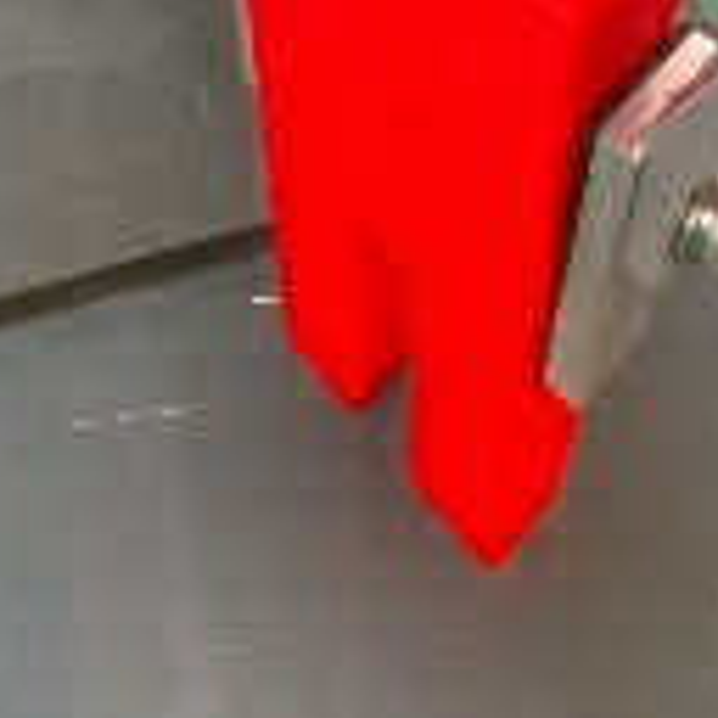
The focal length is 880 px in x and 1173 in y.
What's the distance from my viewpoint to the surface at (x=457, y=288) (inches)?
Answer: 5.6 in
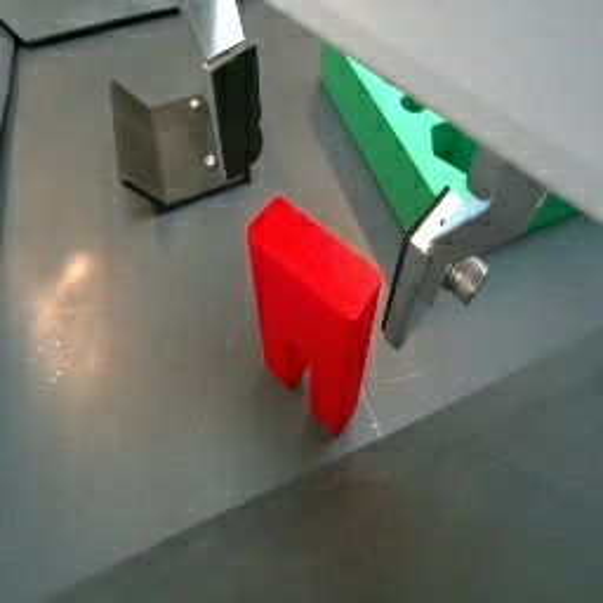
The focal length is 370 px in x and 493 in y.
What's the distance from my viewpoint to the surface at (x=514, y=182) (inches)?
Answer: 3.4 in
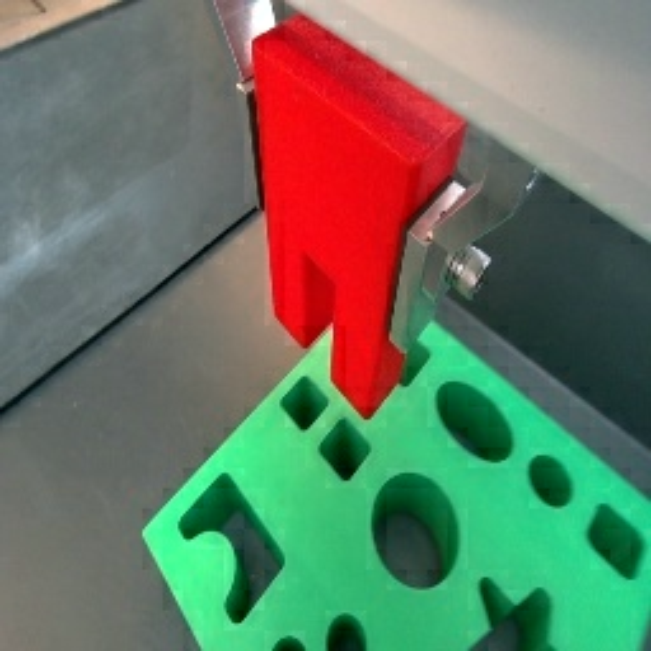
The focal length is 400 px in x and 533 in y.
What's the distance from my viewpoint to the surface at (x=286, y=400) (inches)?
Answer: 11.5 in
